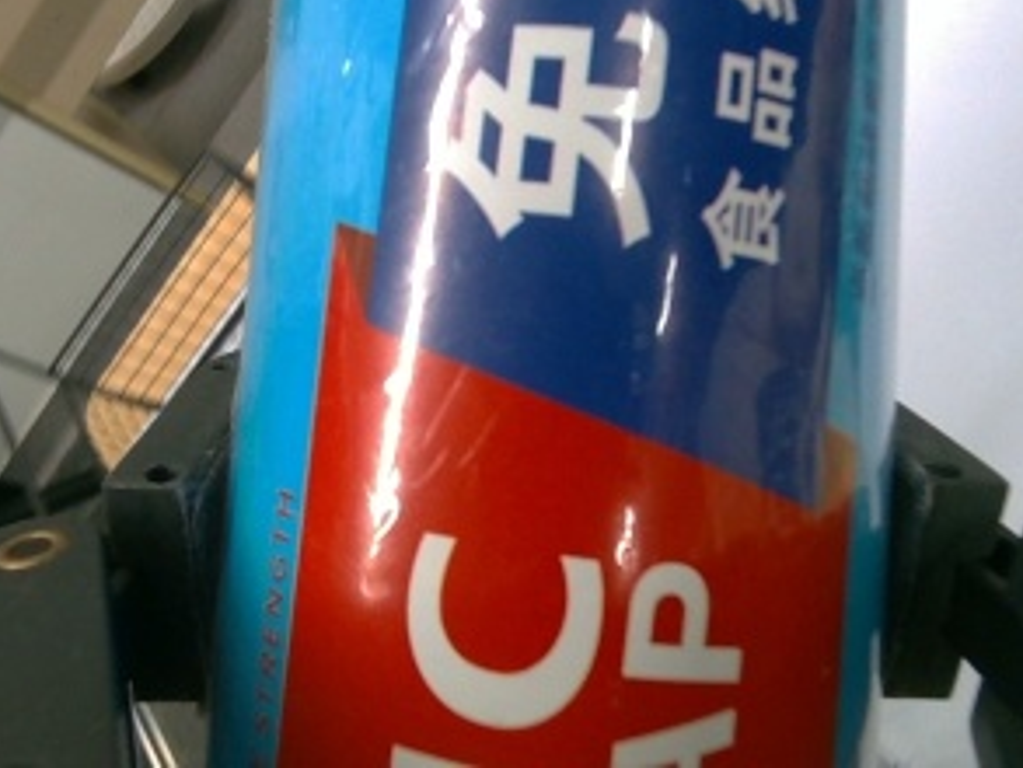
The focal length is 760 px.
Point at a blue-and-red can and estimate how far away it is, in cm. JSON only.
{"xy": [553, 581], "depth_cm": 5.8}
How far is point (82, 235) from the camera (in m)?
1.339
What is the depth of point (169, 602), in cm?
7.4
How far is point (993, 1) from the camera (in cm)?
26.4
